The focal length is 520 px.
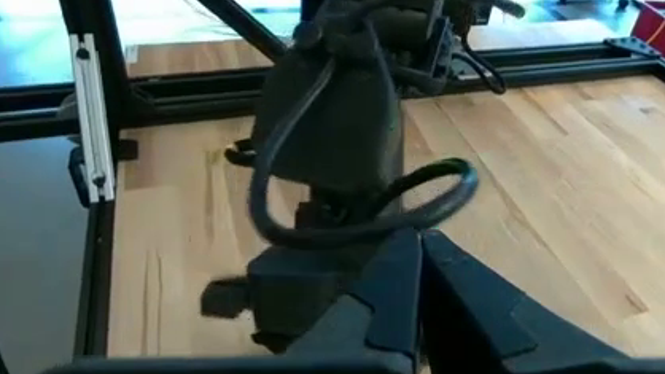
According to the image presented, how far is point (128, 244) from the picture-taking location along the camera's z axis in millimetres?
434

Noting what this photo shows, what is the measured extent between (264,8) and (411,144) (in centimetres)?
232.1

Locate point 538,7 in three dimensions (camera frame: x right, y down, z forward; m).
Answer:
(1.199, -1.045, 2.856)

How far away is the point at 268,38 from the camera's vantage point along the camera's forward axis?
0.526m

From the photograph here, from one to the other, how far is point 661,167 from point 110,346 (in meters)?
0.558

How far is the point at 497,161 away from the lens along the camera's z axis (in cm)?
53.9

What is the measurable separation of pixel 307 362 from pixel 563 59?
785 millimetres

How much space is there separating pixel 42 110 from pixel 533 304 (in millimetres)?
581

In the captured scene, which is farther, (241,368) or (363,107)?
(363,107)

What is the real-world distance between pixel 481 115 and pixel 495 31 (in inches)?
9.68

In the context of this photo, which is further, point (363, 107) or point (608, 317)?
point (608, 317)

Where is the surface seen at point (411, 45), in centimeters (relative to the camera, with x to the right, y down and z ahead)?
(4.3, -7.6, 27.1)

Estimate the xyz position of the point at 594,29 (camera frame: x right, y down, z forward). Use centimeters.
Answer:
(43.2, -25.9, 80.3)

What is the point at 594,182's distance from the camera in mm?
518

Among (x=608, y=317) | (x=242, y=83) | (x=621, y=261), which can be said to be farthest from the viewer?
(x=242, y=83)

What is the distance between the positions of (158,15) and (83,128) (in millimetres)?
2187

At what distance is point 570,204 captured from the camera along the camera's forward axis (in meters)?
0.492

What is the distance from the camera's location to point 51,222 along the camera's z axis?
1.420 metres

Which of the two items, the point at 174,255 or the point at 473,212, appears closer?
the point at 174,255

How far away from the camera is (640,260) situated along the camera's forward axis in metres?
0.441

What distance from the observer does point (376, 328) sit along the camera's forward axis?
66mm

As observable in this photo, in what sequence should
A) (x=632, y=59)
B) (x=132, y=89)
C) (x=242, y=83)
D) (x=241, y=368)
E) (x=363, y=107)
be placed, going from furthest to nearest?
(x=632, y=59)
(x=242, y=83)
(x=132, y=89)
(x=363, y=107)
(x=241, y=368)

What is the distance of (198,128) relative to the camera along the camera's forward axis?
0.557 metres
